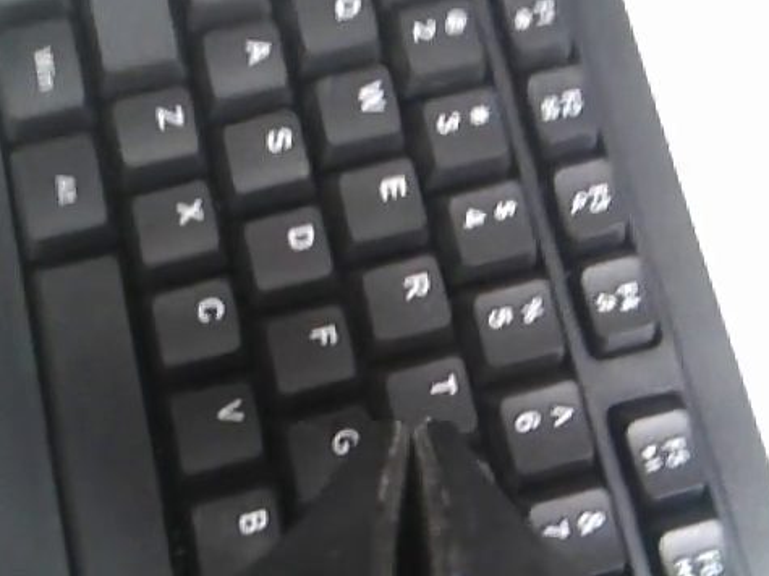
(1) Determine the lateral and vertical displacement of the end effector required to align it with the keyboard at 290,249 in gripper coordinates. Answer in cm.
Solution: 2.1 centimeters to the left, 3.1 centimeters up
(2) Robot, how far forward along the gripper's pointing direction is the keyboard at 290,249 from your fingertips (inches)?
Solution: 1.5 inches
